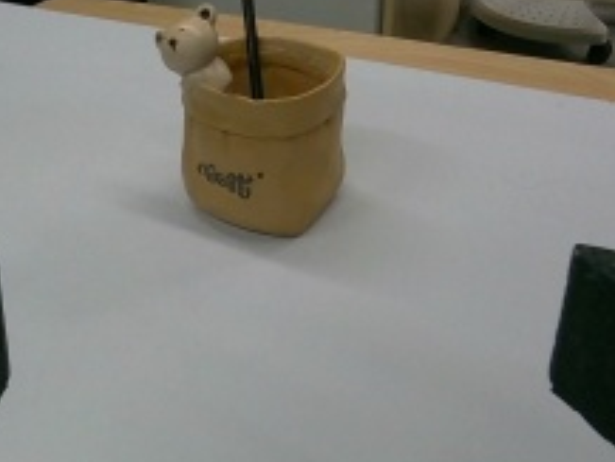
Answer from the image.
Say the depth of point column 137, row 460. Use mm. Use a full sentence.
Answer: Measured from the camera, point column 137, row 460 is 214 mm away.
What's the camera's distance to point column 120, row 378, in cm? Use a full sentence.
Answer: Point column 120, row 378 appears at a camera distance of 24.3 cm.
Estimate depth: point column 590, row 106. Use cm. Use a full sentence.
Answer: In camera coordinates, point column 590, row 106 has a depth of 40.7 cm.
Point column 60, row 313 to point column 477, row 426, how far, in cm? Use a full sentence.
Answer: As the crow flies, point column 60, row 313 to point column 477, row 426 is 18.1 cm.
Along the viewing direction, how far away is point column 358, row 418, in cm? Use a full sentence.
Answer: From the viewpoint of this photo, point column 358, row 418 is 23.0 cm away.
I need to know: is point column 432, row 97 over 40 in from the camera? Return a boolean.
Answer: false
